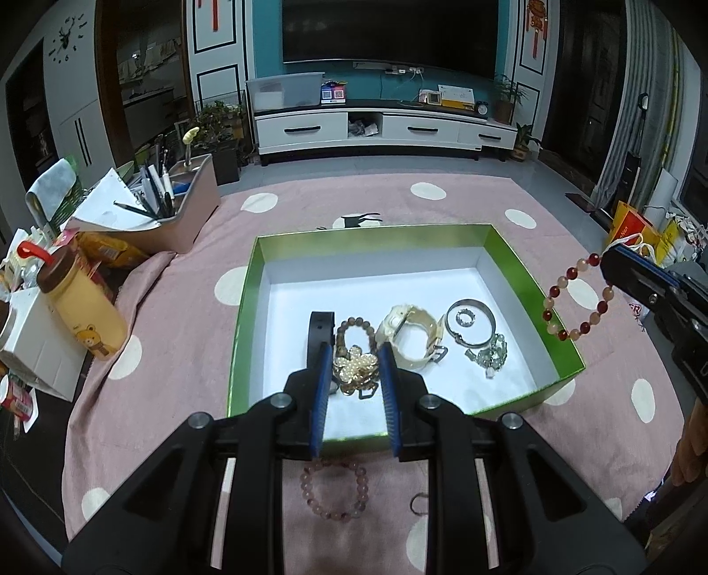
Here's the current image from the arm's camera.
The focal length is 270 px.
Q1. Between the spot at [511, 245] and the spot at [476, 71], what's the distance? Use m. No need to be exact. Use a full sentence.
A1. Taking depth into account, the spot at [511, 245] and the spot at [476, 71] are 2.12 m apart.

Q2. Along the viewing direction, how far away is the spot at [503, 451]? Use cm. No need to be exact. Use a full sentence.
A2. The spot at [503, 451] lies at roughly 5 cm from the camera.

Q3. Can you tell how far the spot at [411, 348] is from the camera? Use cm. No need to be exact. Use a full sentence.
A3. In camera coordinates, the spot at [411, 348] has a depth of 26 cm.

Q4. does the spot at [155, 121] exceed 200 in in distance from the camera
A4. No.

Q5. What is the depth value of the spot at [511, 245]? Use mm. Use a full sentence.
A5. The spot at [511, 245] appears at a camera distance of 387 mm.

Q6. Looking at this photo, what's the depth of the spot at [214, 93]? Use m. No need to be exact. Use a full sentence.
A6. The spot at [214, 93] lies at roughly 1.43 m from the camera.

